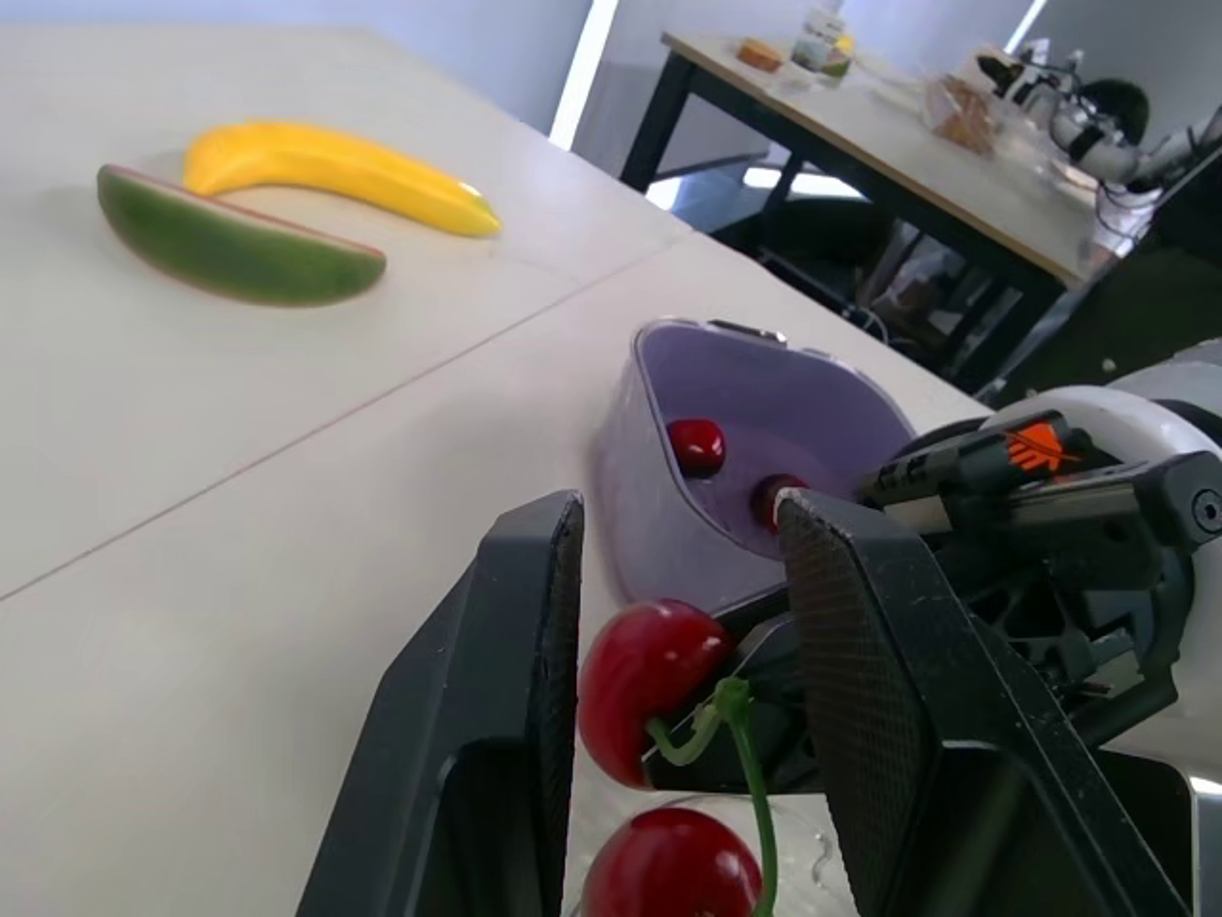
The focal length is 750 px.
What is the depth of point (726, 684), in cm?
10.7
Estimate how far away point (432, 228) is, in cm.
48.9
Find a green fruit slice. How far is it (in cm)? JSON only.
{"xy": [239, 253], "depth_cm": 36.0}
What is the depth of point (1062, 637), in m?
0.123
